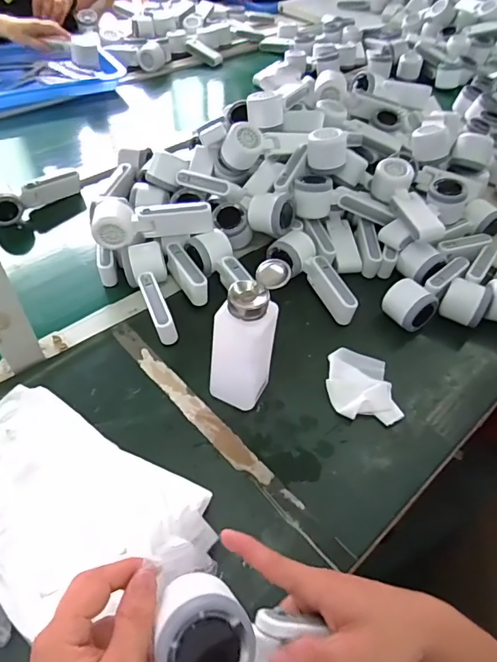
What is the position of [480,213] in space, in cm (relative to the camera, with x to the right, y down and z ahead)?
(38.5, -19.4, 77.2)

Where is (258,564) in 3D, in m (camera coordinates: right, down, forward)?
(0.007, 0.171, 0.341)

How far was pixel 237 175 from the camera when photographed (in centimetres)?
76.5

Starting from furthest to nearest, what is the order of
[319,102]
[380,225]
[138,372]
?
[319,102]
[380,225]
[138,372]

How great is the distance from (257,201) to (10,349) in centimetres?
39.0

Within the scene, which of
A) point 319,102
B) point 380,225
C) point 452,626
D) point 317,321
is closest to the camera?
point 452,626

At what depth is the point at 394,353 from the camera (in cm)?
62.8

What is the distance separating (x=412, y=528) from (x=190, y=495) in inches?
22.50

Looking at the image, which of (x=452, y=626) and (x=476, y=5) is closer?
(x=452, y=626)

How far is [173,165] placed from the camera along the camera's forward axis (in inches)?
29.52

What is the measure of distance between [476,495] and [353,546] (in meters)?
1.076

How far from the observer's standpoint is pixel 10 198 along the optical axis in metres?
0.750

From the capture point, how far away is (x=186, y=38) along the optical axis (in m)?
1.266

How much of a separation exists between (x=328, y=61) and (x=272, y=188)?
26.85 inches

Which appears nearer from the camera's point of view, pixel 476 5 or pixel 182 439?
pixel 182 439

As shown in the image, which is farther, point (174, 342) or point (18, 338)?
point (174, 342)

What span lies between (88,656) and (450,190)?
0.725 m

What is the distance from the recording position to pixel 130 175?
815 millimetres

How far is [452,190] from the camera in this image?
0.716 meters

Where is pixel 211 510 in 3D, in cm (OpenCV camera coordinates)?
(-3.7, 18.1, 47.1)

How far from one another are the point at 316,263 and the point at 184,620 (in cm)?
49.8

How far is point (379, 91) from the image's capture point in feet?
3.033

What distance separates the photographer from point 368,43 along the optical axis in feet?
4.239
